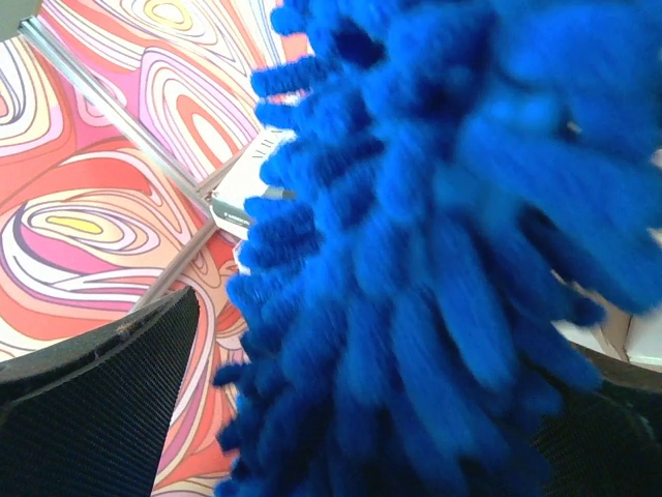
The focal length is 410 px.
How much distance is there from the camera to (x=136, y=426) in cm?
10.3

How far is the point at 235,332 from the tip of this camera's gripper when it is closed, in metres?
0.93

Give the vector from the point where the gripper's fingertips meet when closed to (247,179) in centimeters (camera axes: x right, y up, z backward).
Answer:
(-8.5, 9.4, -28.0)

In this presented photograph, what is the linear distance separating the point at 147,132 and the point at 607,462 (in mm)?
1076

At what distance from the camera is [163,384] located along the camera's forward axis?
12.0 cm

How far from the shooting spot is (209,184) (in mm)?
1029

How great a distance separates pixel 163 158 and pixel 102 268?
304 mm

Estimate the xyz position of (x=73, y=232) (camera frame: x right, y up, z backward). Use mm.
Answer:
(-527, 42, -836)

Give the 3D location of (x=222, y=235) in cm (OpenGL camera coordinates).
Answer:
(-28.3, 4.6, -108.3)

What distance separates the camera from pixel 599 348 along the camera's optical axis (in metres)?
0.37

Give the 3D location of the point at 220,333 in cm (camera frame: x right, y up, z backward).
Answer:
(-26.7, -19.8, -100.1)

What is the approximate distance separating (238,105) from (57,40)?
422mm

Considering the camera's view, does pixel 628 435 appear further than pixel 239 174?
No

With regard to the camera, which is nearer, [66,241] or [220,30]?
[220,30]

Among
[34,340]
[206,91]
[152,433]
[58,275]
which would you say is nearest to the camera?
[152,433]

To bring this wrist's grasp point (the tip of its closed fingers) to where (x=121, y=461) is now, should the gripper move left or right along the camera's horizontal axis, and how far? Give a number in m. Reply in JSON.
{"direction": "left", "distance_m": 0.048}

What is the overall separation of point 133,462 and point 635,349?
1.377 ft

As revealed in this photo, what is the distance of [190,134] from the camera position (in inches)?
37.41

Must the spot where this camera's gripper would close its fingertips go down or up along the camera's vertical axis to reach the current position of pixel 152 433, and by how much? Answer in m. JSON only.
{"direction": "down", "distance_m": 0.033}

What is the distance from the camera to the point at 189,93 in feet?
2.87

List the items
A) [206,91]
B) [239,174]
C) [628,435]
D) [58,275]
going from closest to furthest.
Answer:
1. [628,435]
2. [239,174]
3. [58,275]
4. [206,91]

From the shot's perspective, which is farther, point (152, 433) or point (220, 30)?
point (220, 30)

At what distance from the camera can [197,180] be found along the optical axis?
104.7 cm

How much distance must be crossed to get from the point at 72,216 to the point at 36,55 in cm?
36.1

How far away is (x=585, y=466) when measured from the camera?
74 millimetres

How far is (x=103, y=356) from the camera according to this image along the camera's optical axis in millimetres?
88

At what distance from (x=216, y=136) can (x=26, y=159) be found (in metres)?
0.38
